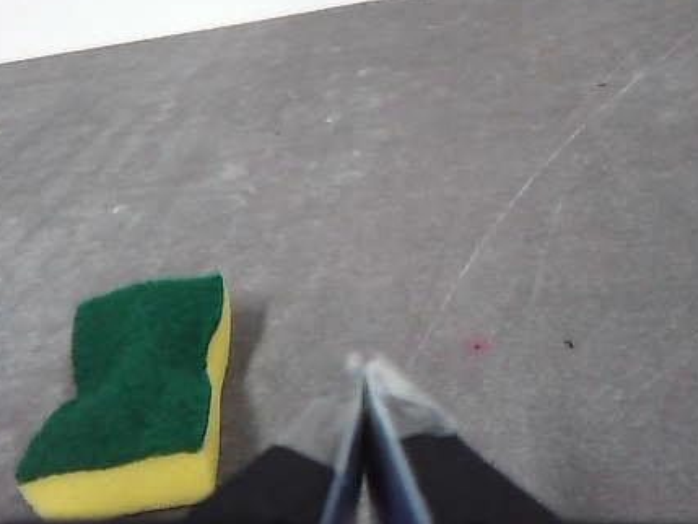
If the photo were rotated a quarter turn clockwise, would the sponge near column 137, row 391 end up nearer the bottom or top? top
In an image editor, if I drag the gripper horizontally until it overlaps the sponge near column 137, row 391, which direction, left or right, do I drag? left
